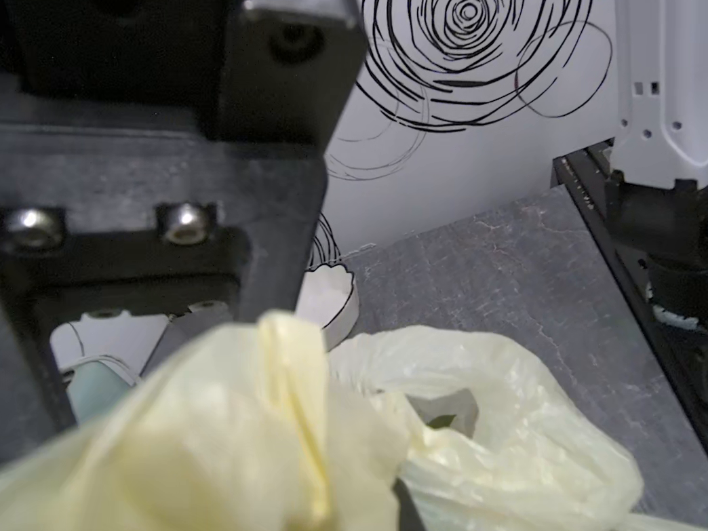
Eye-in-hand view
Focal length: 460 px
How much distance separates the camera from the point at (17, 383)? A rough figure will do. Around 7 centimeters.
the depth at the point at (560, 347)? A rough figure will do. Around 45 centimeters.
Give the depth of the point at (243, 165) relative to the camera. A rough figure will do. Around 8 centimeters.
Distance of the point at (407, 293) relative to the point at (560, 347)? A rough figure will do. Around 21 centimeters.
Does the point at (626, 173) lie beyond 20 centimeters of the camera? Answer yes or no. Yes.
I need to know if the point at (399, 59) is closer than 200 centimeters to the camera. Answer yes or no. Yes.
